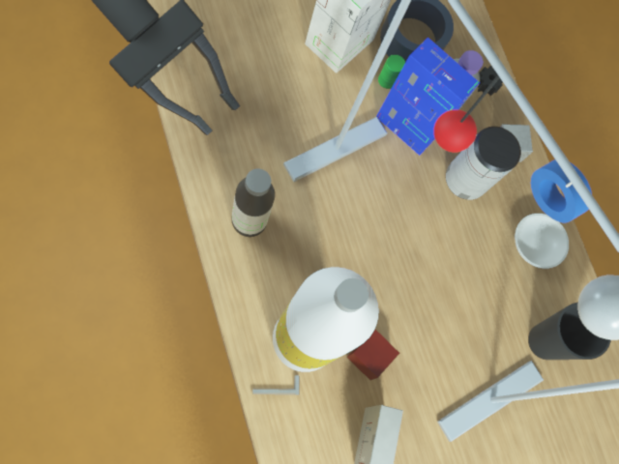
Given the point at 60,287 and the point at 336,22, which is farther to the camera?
the point at 60,287

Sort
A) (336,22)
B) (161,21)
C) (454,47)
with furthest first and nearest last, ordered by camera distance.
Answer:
1. (454,47)
2. (336,22)
3. (161,21)

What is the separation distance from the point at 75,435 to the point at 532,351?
3.319ft

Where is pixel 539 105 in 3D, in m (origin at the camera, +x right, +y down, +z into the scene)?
(0.625, -0.344, 1.933)

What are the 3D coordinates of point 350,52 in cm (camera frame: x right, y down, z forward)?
(6.1, -26.4, 104.6)

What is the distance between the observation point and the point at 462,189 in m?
1.019

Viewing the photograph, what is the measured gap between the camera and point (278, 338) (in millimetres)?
889

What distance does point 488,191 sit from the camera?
3.469ft

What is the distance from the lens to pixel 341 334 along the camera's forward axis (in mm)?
702

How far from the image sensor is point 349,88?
3.513ft

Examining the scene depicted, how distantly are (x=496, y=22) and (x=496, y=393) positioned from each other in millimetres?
1333

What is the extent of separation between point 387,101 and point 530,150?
0.225m

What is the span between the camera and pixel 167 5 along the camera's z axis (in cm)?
106.4

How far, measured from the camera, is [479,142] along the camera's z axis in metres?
0.939

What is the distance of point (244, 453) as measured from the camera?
5.151 feet

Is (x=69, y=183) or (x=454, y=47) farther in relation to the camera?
(x=69, y=183)

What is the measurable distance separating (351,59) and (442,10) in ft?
0.512

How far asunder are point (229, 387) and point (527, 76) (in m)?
1.155

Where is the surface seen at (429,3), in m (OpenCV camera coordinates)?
(0.183, -0.347, 1.077)

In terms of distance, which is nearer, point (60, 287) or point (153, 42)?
point (153, 42)

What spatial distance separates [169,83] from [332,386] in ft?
1.601

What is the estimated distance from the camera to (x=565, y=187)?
60.2 centimetres

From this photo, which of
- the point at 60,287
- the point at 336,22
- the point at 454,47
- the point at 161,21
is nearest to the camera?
the point at 161,21
